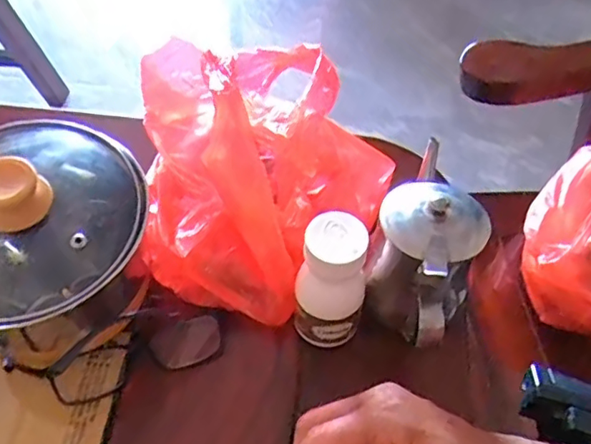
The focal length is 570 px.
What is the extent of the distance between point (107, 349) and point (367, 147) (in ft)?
0.894

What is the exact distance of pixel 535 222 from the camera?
0.677 meters

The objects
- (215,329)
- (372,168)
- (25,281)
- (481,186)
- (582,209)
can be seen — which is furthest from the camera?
(481,186)

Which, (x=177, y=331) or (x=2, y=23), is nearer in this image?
(x=177, y=331)

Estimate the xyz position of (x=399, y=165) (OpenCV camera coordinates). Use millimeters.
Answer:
(96, -53, 524)

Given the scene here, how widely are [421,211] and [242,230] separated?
0.125m

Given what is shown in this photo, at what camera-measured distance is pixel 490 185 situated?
4.266 ft

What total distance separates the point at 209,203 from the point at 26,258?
0.143m

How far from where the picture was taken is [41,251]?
1.255 ft

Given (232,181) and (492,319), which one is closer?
(232,181)

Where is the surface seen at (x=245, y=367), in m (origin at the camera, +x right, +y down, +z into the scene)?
(-0.038, 0.108, 0.421)

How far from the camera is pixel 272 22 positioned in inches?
73.87

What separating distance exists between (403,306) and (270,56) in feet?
0.748

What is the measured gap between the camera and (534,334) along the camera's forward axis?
2.401ft

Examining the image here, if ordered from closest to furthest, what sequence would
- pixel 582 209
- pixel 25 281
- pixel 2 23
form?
pixel 25 281 < pixel 582 209 < pixel 2 23

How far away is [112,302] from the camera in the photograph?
42.1cm

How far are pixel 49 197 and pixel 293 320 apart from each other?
0.193m

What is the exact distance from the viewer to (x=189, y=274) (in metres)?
0.426

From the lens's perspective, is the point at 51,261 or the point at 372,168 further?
the point at 372,168

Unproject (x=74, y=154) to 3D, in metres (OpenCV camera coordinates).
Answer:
(-0.159, -0.049, 0.408)

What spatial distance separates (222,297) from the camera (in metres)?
0.429

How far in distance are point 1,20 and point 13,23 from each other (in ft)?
0.129

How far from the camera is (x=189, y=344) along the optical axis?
16.71 inches
